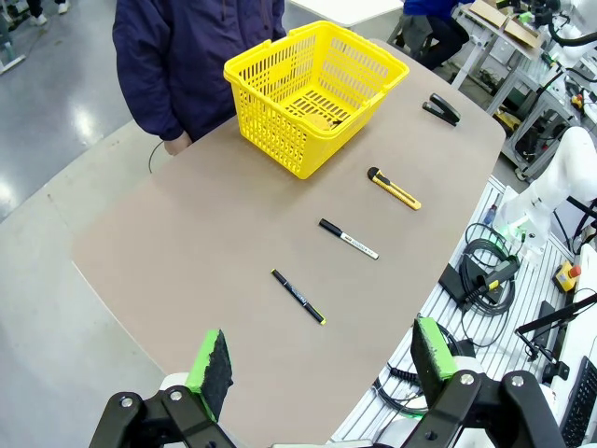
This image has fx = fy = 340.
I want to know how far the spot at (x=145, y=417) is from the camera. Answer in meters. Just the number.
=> 0.090
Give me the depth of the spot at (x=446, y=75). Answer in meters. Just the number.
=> 2.612
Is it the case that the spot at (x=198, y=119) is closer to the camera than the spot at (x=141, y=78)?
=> nope
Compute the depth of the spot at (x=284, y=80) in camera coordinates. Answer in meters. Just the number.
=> 0.754
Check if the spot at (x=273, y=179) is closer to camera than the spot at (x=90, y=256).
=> nope
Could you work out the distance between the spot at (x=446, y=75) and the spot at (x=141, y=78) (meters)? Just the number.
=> 2.779
